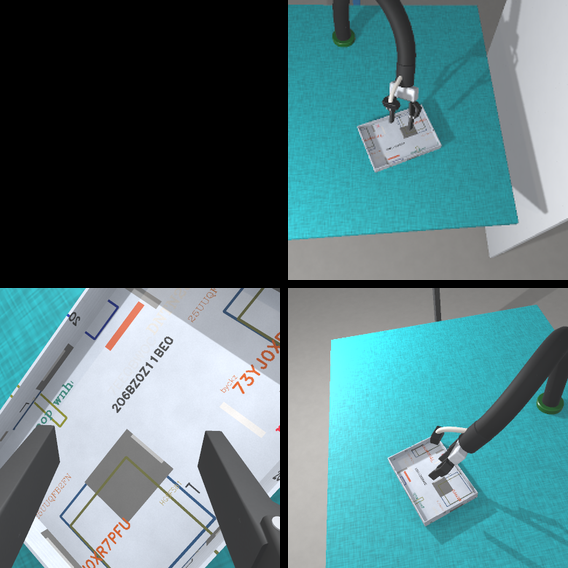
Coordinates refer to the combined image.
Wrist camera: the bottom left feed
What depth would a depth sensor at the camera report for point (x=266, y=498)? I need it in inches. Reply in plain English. Looks like 2.8 in.
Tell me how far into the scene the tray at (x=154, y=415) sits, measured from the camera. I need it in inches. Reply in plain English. About 6.7 in from the camera.
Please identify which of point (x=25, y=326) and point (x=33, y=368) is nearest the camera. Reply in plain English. The nearer one is point (x=33, y=368).
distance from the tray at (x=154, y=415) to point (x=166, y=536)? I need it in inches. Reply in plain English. It comes to 3.4 in.
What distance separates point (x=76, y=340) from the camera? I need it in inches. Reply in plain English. About 7.4 in.
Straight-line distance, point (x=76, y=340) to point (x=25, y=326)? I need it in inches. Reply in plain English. Roughly 2.3 in.
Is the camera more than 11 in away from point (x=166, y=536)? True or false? false
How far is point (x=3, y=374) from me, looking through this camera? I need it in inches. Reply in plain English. About 8.2 in from the camera.
